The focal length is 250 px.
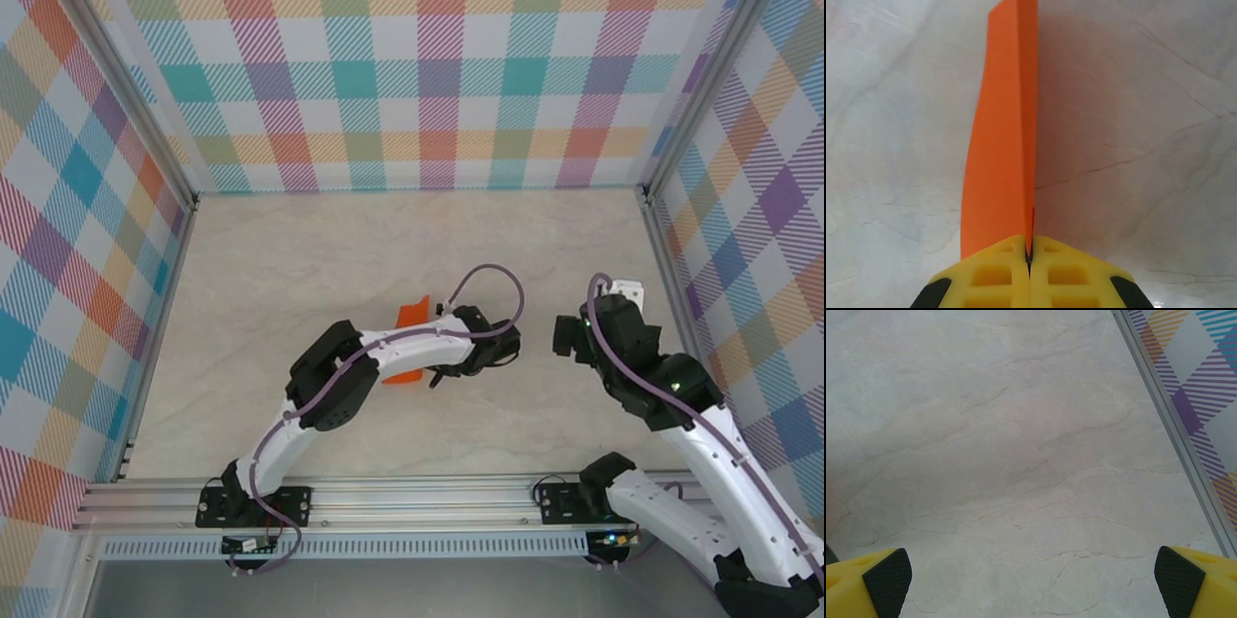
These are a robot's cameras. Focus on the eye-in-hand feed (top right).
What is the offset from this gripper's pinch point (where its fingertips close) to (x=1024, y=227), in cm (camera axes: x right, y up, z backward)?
(-0.2, -0.5, -4.7)

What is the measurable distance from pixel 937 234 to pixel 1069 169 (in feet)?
0.368

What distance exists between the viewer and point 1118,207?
115mm

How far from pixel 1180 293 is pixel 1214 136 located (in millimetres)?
65

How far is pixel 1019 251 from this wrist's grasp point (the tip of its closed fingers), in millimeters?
18

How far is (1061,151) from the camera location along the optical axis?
0.130 meters

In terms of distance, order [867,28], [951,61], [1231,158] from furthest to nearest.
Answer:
[867,28], [951,61], [1231,158]

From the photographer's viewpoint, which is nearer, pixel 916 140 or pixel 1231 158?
pixel 1231 158

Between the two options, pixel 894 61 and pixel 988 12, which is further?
pixel 894 61

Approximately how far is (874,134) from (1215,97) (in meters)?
0.247

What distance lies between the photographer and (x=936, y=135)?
0.593 feet

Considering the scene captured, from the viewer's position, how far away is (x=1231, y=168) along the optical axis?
93 mm

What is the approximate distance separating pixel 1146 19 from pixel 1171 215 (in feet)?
0.277

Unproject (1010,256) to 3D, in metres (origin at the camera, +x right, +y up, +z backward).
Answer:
(-0.005, -0.030, -0.073)

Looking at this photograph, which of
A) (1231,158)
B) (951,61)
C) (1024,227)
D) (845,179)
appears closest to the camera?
(1231,158)

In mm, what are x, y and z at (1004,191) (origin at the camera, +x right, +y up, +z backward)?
(-13, -21, -148)

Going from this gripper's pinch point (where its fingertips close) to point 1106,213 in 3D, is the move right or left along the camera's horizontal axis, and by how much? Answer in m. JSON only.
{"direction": "right", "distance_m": 0.036}

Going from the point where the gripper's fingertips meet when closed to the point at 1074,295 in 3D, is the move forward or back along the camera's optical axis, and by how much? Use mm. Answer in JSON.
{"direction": "back", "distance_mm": 36}

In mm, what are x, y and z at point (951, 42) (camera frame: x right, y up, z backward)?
(-52, 77, -172)

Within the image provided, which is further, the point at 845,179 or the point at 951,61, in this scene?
the point at 845,179

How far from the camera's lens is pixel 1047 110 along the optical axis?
0.134m

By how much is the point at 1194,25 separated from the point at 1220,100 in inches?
1.26

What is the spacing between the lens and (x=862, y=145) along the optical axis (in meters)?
0.237

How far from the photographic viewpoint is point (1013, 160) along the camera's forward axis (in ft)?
0.473

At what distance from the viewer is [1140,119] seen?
11.0 cm

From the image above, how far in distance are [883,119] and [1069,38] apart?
6.81 inches

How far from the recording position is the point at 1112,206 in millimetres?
116
